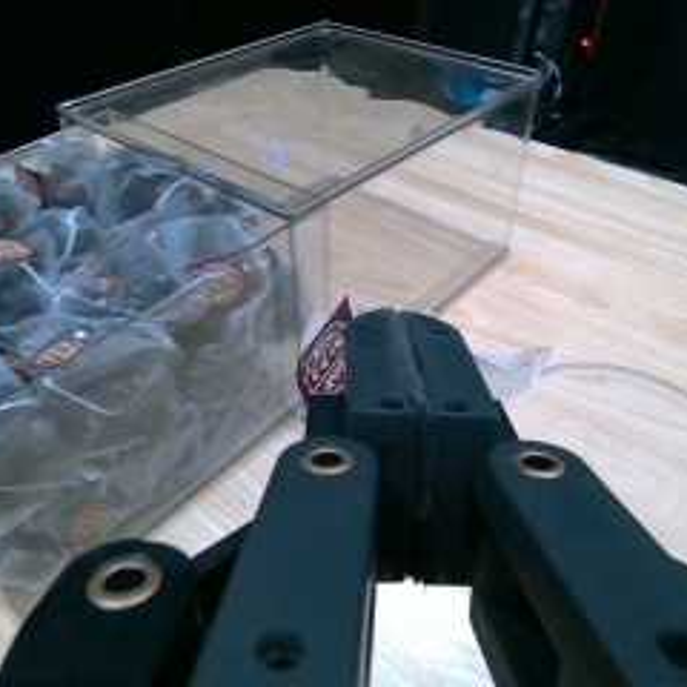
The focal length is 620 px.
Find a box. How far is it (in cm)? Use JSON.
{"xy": [362, 127], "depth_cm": 42.0}
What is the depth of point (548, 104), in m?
1.836
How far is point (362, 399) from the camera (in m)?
0.087
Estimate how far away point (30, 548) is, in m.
0.202
